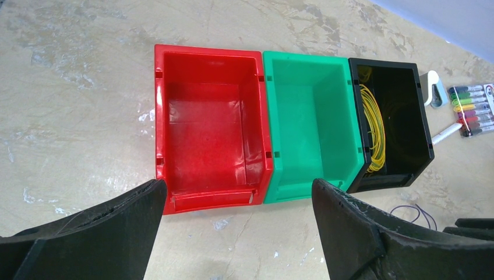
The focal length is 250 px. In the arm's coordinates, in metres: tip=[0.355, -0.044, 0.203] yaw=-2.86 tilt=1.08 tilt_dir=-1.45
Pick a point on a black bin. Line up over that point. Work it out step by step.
Black bin: at (390, 78)
Where the gripper would land: (206, 192)
Offset right in the picture ≈ 0.274 m
Offset up in the picture ≈ 0.175 m
Picture right, in the arm's axes = (cos(yaw), sin(yaw)) = (cos(-2.86), sin(-2.86)) = (-0.961, -0.278)
Picture up, in the arm's axes = (-sin(yaw), cos(yaw)) = (0.278, -0.961)
Move = offset right × picture right + offset up × picture up = 0.274 × (-0.961, -0.278) + 0.175 × (0.278, -0.961) = (-0.215, -0.244) m
Target = tip + move = (0.355, -0.044) + (-0.215, -0.244) = (0.140, -0.288) m
Distance to move = √((-0.215)² + (-0.244)²) = 0.325 m
Already lined up (within 0.02 m)? 0.325 ≥ 0.02, so no
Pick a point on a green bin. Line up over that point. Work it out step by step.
Green bin: at (316, 141)
Where the gripper would land: (206, 192)
Offset right in the picture ≈ 0.169 m
Offset up in the picture ≈ 0.079 m
Picture right, in the arm's axes = (cos(yaw), sin(yaw)) = (cos(-2.86), sin(-2.86)) = (-0.961, -0.278)
Picture up, in the arm's axes = (-sin(yaw), cos(yaw)) = (0.278, -0.961)
Move = offset right × picture right + offset up × picture up = 0.169 × (-0.961, -0.278) + 0.079 × (0.278, -0.961) = (-0.140, -0.123) m
Target = tip + move = (0.355, -0.044) + (-0.140, -0.123) = (0.215, -0.167) m
Distance to move = √((-0.140)² + (-0.123)²) = 0.186 m
Already lined up (within 0.02 m)? 0.186 ≥ 0.02, so no
